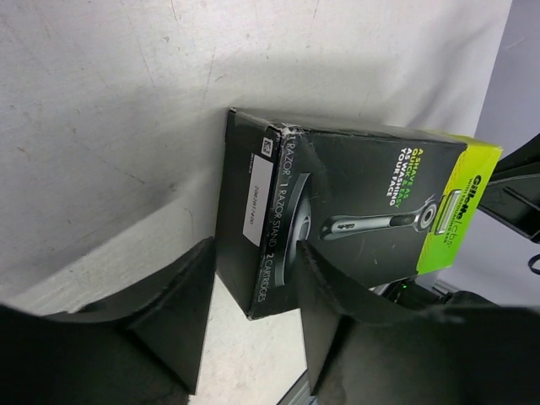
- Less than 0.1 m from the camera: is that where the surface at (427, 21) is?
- No
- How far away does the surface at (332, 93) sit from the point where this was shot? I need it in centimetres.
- 23.5 cm
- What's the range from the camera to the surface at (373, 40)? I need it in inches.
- 9.8 in
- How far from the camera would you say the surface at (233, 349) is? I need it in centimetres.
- 26.4 cm
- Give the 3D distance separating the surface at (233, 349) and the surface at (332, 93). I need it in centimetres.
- 21.0 cm
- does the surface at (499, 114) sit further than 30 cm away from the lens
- Yes
